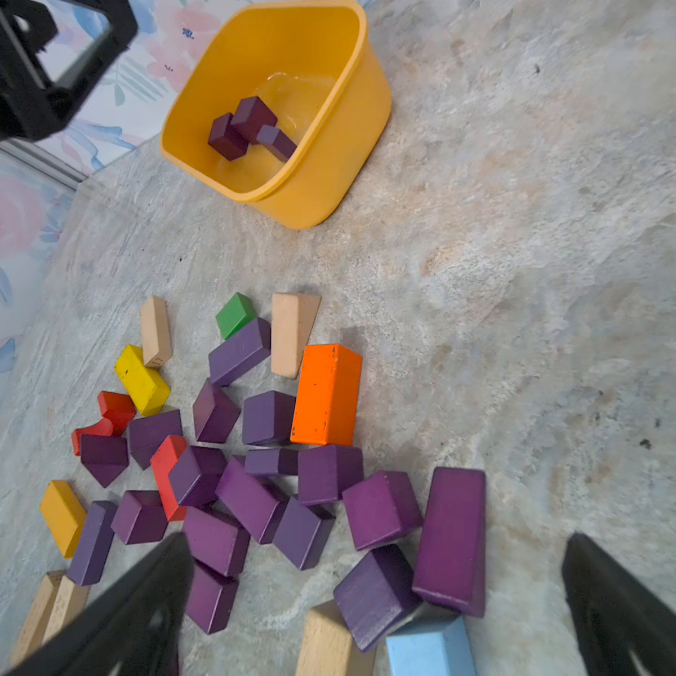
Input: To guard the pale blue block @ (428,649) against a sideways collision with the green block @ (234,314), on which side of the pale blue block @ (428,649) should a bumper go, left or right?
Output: Left
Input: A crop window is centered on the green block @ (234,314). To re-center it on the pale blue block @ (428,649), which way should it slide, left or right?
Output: Right
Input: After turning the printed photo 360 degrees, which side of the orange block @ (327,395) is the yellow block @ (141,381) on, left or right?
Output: Left
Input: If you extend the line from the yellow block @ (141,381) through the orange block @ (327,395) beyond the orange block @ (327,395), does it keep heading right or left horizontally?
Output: Right
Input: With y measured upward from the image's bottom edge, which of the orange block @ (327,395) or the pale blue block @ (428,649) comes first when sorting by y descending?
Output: The orange block
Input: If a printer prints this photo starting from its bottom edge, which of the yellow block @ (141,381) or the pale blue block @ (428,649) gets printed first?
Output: The pale blue block
